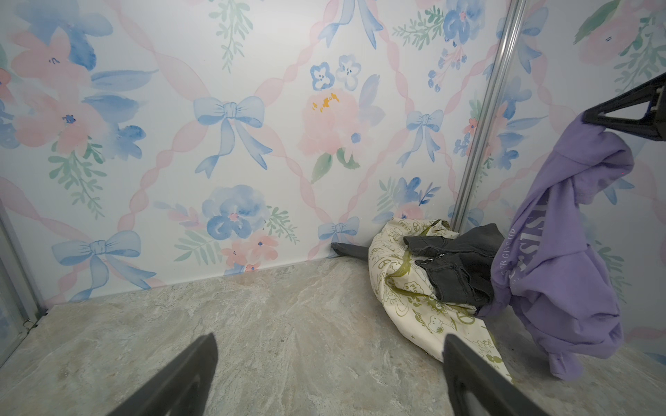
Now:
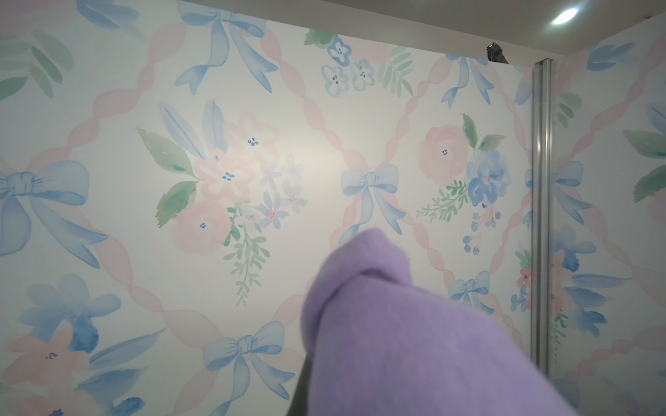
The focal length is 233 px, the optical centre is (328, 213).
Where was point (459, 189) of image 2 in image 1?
[436, 18]
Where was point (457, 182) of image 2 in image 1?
[436, 9]
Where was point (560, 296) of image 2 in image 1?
[493, 143]
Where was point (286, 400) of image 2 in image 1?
[265, 170]
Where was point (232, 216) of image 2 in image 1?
out of view
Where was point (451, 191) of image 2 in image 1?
[428, 17]
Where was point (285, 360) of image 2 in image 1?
[264, 135]
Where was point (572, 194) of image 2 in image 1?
[531, 44]
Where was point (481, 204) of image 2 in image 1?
[452, 41]
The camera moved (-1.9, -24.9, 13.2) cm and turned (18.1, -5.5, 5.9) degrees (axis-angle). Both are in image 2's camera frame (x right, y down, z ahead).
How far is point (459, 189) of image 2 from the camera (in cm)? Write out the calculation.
Same point in image 1: (436, 18)
Lens distortion: small, but non-square pixels can throw off triangulation
Depth by eye ~ 59.2 cm
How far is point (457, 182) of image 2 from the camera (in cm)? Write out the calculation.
Same point in image 1: (436, 9)
Lens distortion: small, but non-square pixels can throw off triangulation
Depth by eye ~ 59.0 cm
